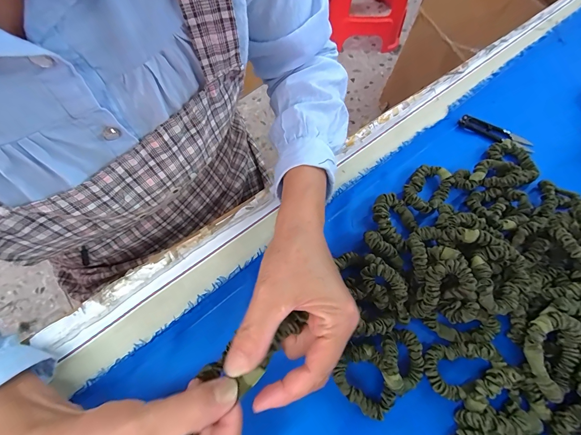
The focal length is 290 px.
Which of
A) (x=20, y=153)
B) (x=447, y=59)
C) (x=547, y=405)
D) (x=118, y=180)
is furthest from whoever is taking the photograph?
(x=447, y=59)

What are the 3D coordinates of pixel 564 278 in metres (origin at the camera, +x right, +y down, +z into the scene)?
(0.299, 0.066, 0.313)

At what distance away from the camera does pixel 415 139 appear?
0.384 metres

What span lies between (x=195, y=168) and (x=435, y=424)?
1.102ft

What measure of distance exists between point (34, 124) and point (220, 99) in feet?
0.445

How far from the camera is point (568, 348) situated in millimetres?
263

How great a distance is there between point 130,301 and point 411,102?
437 millimetres

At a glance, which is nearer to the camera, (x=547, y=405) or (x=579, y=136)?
(x=547, y=405)

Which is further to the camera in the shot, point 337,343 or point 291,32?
point 291,32

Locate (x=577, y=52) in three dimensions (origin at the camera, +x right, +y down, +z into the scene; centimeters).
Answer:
(48.4, -27.8, 48.5)

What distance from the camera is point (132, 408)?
0.178 metres

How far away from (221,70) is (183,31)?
4.1 centimetres

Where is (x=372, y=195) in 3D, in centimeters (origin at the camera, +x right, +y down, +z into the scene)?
(9.9, -2.7, 34.9)

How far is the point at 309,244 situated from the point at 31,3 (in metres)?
0.202

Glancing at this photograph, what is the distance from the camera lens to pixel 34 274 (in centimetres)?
100.0

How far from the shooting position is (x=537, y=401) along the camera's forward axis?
26.4 cm

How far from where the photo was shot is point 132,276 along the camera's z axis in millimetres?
306

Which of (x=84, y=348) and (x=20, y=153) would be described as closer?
(x=20, y=153)

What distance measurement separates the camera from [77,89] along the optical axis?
17.9 cm

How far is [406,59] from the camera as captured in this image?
1.035 metres

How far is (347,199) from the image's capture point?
1.153 ft

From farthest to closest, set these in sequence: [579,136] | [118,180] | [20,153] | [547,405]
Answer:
[579,136] > [547,405] > [118,180] > [20,153]

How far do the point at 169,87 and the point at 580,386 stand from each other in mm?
424
